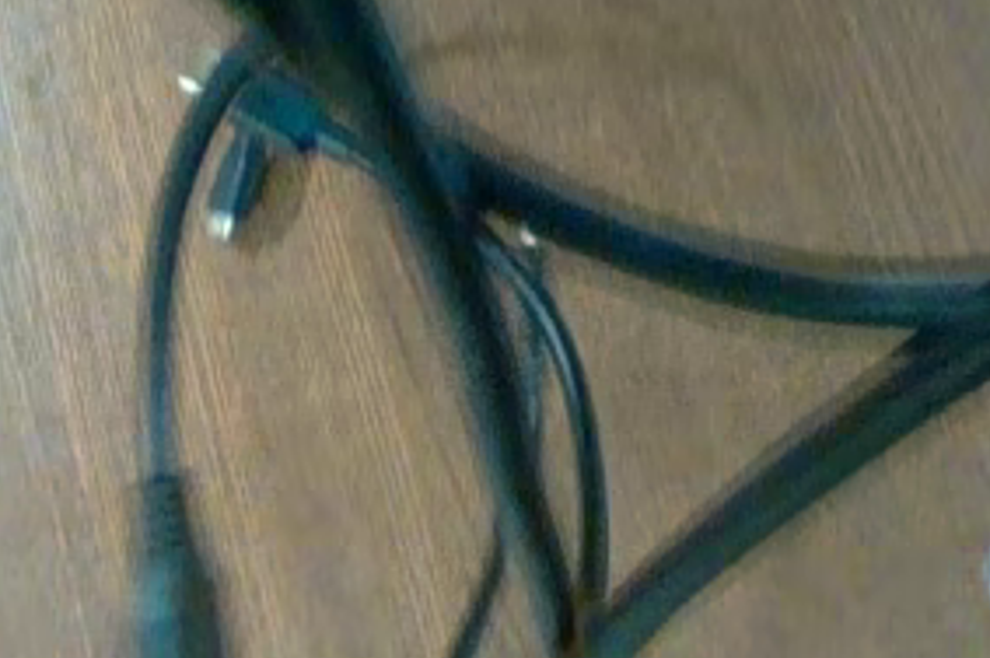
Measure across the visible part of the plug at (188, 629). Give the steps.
Real size ≈ 2.5 cm
Edge pixels: (135, 636), (221, 625)
Size in the image = √((221 - 135)² + (636 - 625)²) = 87 px
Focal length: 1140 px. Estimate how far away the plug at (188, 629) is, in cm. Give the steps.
Depth = focal length · real size / size in the image = 1140 · 2.5 / 87 = 32.8 cm
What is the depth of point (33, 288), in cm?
35.1
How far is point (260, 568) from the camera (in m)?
0.339
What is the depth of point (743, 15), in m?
0.419
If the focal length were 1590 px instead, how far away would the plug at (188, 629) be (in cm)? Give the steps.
Depth = focal length · real size / size in the image = 1590 · 2.5 / 87 = 45.7 cm
